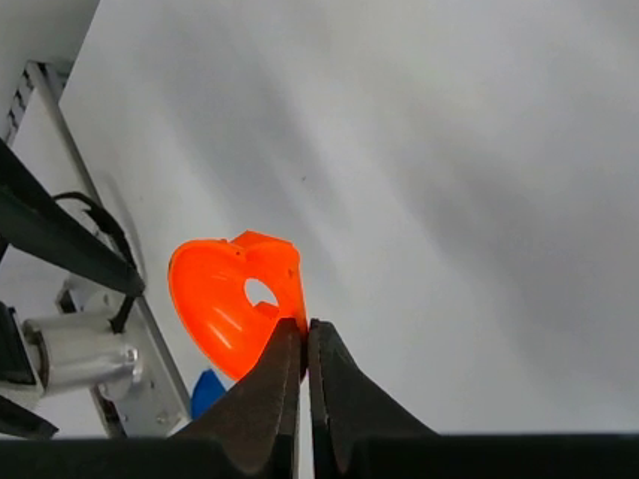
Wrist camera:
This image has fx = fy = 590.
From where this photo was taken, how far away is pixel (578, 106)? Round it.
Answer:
26 centimetres
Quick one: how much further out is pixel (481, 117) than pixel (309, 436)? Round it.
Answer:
21 centimetres
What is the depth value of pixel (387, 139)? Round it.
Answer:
33 centimetres
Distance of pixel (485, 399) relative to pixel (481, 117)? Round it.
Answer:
14 centimetres
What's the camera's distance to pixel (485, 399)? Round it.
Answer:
30 centimetres
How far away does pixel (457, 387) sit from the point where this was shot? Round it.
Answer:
31 centimetres
